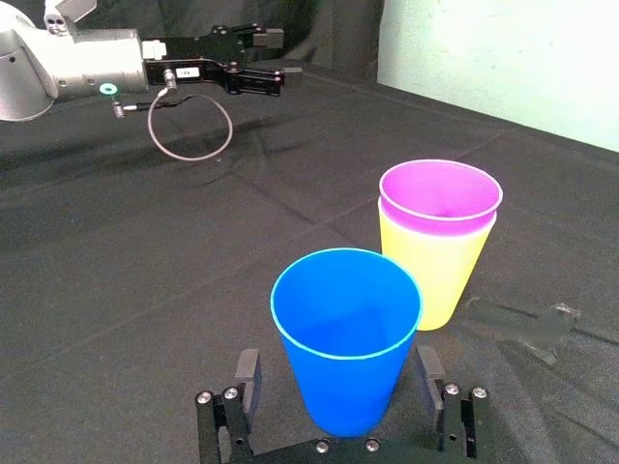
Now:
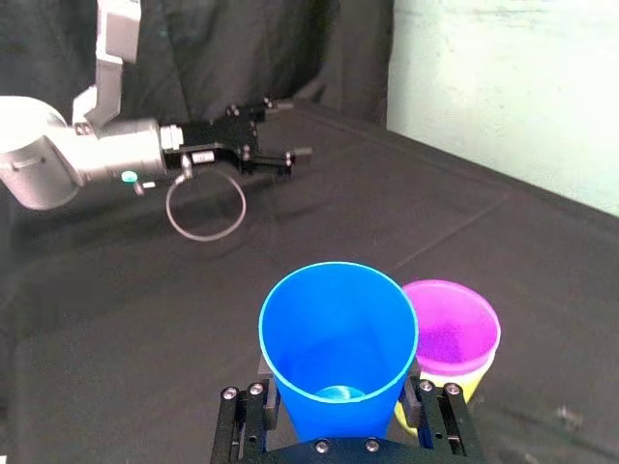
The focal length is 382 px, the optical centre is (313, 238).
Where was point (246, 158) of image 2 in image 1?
[233, 71]
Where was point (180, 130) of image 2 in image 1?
[163, 44]
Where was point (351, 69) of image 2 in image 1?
[342, 30]
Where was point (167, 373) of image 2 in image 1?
[147, 282]
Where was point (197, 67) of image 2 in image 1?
[183, 19]
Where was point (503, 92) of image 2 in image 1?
[495, 51]
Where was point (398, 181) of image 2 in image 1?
[390, 123]
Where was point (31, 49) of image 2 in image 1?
out of view
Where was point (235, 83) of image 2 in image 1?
hidden
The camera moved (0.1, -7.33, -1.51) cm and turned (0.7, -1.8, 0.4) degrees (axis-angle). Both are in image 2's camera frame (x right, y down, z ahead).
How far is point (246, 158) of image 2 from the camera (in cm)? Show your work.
Match in image 1: (233, 71)
Lens distortion: small
Corrected for the turn = (233, 71) rotated by (-0.7, 1.8, -0.4) degrees = (245, 78)
Parallax in y = 78 − 158 = -80 px
Pixels from centre = 78 − 238 = -160 px
Depth = (focal length × move down − pixels from centre × move ahead) / parallax = (382 × (-7.33) − (-160) × (-1.51)) / (-80) = (-2800.06 − 241.6) / (-80) = -3041.66 / (-80) = 38.0 cm
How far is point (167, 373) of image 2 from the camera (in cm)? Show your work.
Match in image 1: (147, 282)
Lens distortion: small
Corrected for the turn = (147, 282) rotated by (-0.7, 1.8, -0.4) degrees = (161, 287)
Parallax in y = 287 − 373 = -86 px
Pixels from centre = 287 − 238 = 49 px
Depth = (focal length × move down − pixels from centre × move ahead) / parallax = (382 × (-7.33) − 49 × (-1.51)) / (-86) = (-2800.06 − (-73.99)) / (-86) = -2726.07 / (-86) = 31.7 cm
